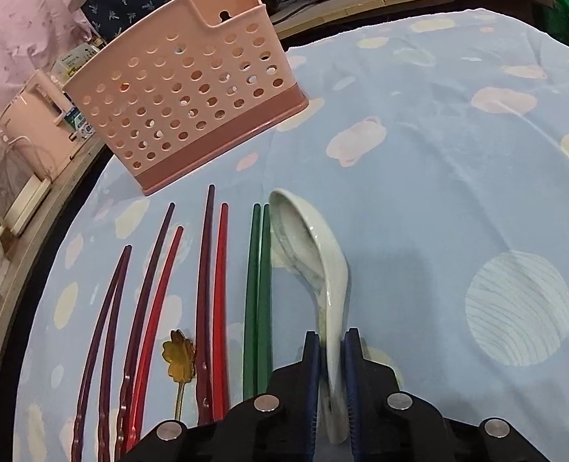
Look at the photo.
From where the picture was taken, the spot at pixel (231, 83) is about 24.4 cm away.
Looking through the camera, the spot at pixel (556, 183) is about 11.3 cm away.
The range from the camera to the spot at pixel (171, 161) is 28.0 cm.
Between the spot at pixel (171, 161) and the spot at pixel (561, 235), the distance is 29.7 cm.
Looking at the spot at pixel (561, 235) and the spot at pixel (238, 323), the camera sits closer to the spot at pixel (561, 235).
